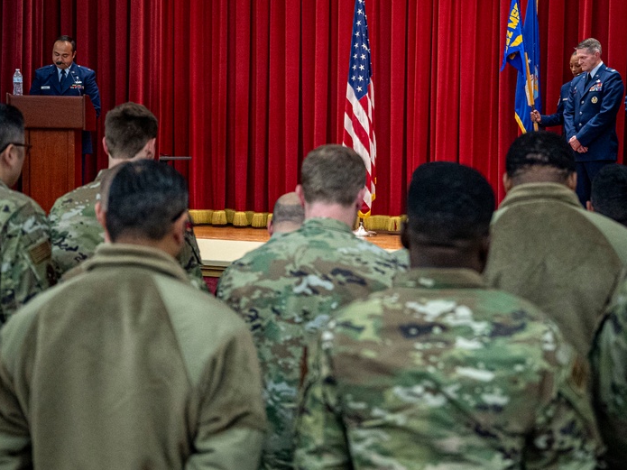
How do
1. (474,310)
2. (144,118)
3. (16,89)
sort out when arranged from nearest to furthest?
1. (474,310)
2. (144,118)
3. (16,89)

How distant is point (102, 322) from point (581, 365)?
2.55 ft

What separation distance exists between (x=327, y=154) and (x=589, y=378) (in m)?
0.93

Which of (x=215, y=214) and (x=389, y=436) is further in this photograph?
(x=215, y=214)

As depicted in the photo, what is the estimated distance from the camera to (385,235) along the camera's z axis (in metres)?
7.74

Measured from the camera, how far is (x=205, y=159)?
868 cm

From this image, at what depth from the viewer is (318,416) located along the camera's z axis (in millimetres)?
1400

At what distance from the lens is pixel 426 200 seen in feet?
4.66

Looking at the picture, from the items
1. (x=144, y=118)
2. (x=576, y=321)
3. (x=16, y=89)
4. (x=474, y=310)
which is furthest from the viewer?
(x=16, y=89)

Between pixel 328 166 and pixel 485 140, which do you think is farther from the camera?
pixel 485 140

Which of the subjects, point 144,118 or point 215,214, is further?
point 215,214

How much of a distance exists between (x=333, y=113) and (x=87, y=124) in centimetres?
268

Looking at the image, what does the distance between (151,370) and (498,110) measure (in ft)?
21.4

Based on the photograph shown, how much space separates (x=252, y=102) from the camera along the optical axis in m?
8.55

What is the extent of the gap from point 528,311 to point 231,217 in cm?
736

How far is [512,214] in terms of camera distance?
215 centimetres

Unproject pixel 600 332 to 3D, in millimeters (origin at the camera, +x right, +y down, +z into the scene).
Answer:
(505, 172, 1490)

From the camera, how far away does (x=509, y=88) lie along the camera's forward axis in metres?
7.44

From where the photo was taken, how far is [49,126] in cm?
618

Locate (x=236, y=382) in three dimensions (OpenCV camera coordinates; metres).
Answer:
(-0.13, 0.24, 1.43)

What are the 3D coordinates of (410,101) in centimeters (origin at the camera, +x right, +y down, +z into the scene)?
(91, -124, 795)

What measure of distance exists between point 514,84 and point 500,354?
6.48m

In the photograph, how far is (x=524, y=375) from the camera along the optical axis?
1.30m
